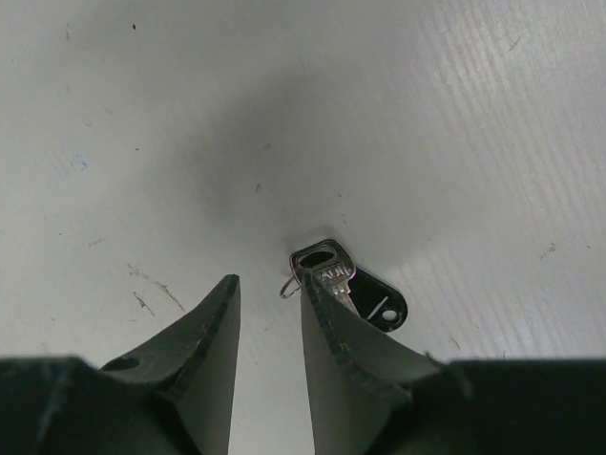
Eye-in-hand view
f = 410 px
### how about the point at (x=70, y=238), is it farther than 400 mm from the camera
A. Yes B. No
B

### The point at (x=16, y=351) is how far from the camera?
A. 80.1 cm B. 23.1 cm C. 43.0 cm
B

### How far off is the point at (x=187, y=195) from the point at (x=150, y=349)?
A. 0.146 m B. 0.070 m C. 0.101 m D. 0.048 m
C

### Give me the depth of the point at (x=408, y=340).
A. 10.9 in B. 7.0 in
B

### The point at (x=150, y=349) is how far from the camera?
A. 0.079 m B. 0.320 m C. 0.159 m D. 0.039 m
A

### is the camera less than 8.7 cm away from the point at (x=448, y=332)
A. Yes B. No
B

